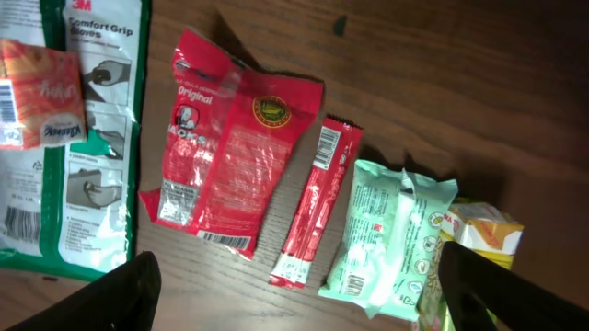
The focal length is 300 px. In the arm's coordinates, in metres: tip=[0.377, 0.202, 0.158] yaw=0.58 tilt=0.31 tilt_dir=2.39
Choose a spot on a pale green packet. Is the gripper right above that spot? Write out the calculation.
Pale green packet: at (399, 200)
Where the gripper would land: (307, 183)
Offset right in the image ≈ 0.071 m
Offset up in the image ≈ -0.009 m
Image right, in the arm's axes = (cos(yaw), sin(yaw)) = (cos(0.58), sin(0.58)) = (0.836, 0.548)
Image up, in the arm's axes = (-sin(yaw), cos(yaw)) = (-0.548, 0.836)
Move = offset right × image right + offset up × image up = 0.071 × (0.836, 0.548) + (-0.009) × (-0.548, 0.836) = (0.064, 0.031) m
New position = tip + move = (0.377, 0.202) + (0.064, 0.031) = (0.441, 0.233) m
Length of the move = √(0.064² + 0.031²) = 0.071 m
Lined up (within 0.02 m)? 0.071 ≥ 0.02, so no
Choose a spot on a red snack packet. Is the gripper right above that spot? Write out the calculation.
Red snack packet: at (340, 134)
Where the gripper would land: (307, 183)
Offset right in the image ≈ 0.026 m
Offset up in the image ≈ 0.040 m
Image right, in the arm's axes = (cos(yaw), sin(yaw)) = (cos(0.58), sin(0.58)) = (0.836, 0.548)
Image up, in the arm's axes = (-sin(yaw), cos(yaw)) = (-0.548, 0.836)
Move = offset right × image right + offset up × image up = 0.026 × (0.836, 0.548) + 0.040 × (-0.548, 0.836) = (0.000, 0.048) m
New position = tip + move = (0.377, 0.202) + (0.000, 0.048) = (0.377, 0.250) m
Length of the move = √(0.000² + 0.048²) = 0.048 m
Lined up (within 0.02 m)? 0.048 ≥ 0.02, so no
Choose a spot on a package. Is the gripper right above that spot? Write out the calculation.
Package: at (41, 107)
Where the gripper would land: (307, 183)
Offset right in the image ≈ -0.190 m
Offset up in the image ≈ 0.060 m
Image right, in the arm's axes = (cos(yaw), sin(yaw)) = (cos(0.58), sin(0.58)) = (0.836, 0.548)
Image up, in the arm's axes = (-sin(yaw), cos(yaw)) = (-0.548, 0.836)
Move = offset right × image right + offset up × image up = -0.190 × (0.836, 0.548) + 0.060 × (-0.548, 0.836) = (-0.192, -0.054) m
New position = tip + move = (0.377, 0.202) + (-0.192, -0.054) = (0.185, 0.148) m
Length of the move = √((-0.192)² + (-0.054)²) = 0.199 m
Lined up (within 0.02 m)? 0.199 ≥ 0.02, so no
